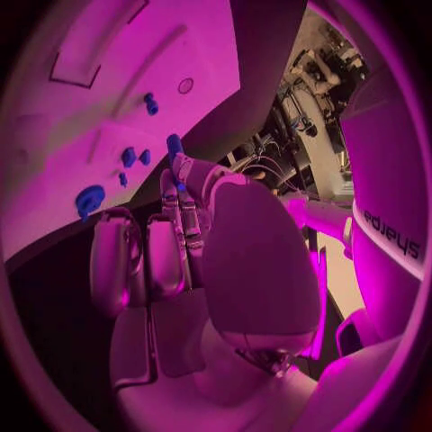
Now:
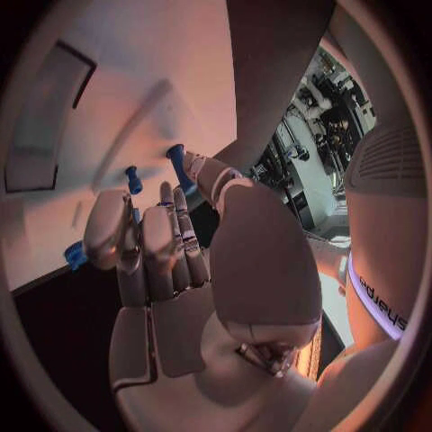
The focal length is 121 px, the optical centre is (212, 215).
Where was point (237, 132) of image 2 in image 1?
[240, 81]
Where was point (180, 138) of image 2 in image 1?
[191, 74]
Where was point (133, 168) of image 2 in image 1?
[150, 95]
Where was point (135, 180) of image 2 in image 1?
[152, 103]
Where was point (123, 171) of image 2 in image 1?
[142, 97]
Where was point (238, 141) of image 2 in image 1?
[243, 92]
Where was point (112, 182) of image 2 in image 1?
[131, 109]
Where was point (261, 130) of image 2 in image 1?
[264, 85]
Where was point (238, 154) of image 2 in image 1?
[243, 110]
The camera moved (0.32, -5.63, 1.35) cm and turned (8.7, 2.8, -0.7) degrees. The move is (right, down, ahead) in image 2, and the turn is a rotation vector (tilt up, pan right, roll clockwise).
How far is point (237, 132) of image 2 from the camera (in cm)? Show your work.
Match in image 1: (240, 81)
Lens distortion: too large to triangulate
Depth ≈ 19.0 cm
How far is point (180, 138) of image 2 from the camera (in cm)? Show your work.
Match in image 1: (191, 74)
Lens distortion: too large to triangulate
Depth ≈ 11.8 cm
